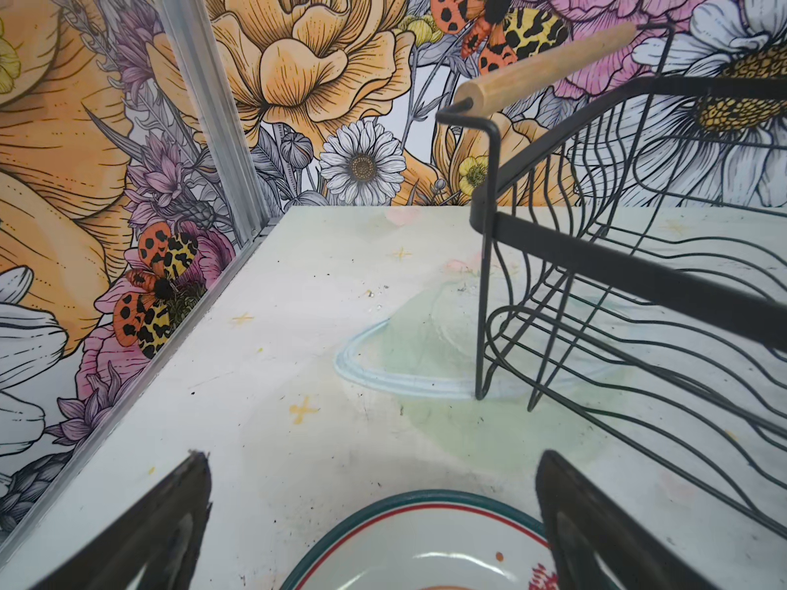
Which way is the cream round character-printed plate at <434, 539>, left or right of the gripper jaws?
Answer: right
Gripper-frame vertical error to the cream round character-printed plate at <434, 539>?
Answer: 93 mm down
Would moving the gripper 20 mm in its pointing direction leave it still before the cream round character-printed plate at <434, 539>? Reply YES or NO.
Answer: YES
